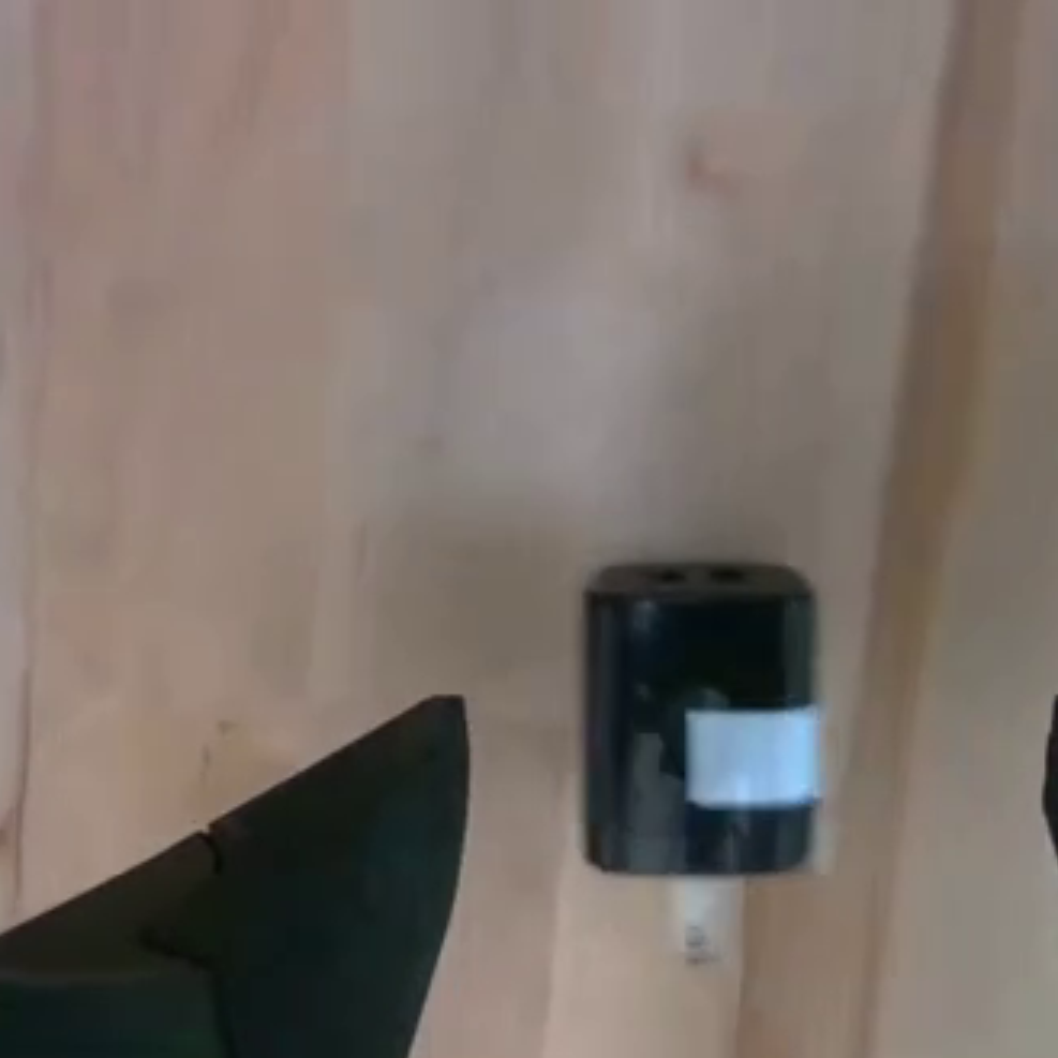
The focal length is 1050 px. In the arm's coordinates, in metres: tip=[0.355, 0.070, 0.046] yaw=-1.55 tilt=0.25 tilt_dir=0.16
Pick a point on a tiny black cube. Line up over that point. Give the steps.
Tiny black cube: pixel (696, 725)
Going straight down, the gripper lands at: (769, 695)
Error right in the picture: about -0.010 m
Error up in the picture: about -0.004 m
Picture right, in the arm's axes = (cos(yaw), sin(yaw)) = (cos(-1.55), sin(-1.55)) = (0.021, -1.000)
Picture up, in the arm's axes = (-sin(yaw), cos(yaw)) = (1.000, 0.021)
Move = error right * picture right + error up * picture up = -0.010 * (0.021, -1.000) + (-0.004) * (1.000, 0.021) = (-0.004, 0.010) m
Goal = tip + move = (0.355, 0.070) + (-0.004, 0.010) = (0.351, 0.080) m
Distance to move = sqrt((-0.004)^2 + 0.010^2) = 0.011 m
Lined up before moving (within 0.02 m)? 0.011 < 0.02, so yes
